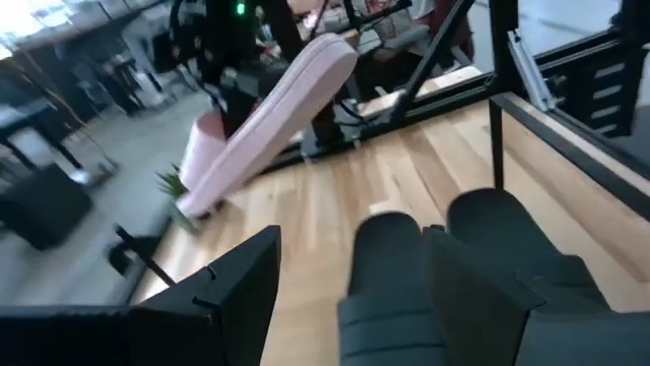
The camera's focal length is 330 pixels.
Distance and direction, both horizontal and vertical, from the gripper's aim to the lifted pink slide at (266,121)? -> Left 5.9 centimeters and up 1.4 centimeters
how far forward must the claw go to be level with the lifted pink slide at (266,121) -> 16.6 centimeters
